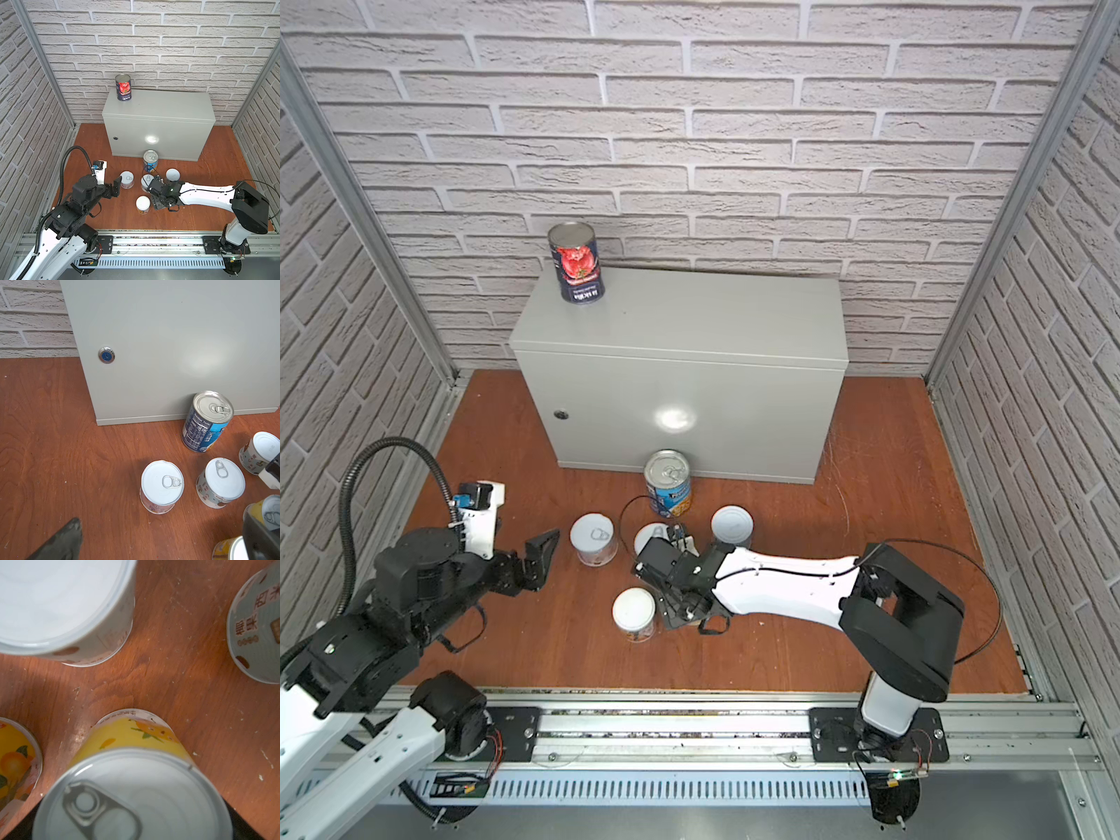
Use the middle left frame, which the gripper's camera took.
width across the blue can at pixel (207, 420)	8 cm
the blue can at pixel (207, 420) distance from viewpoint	31 cm
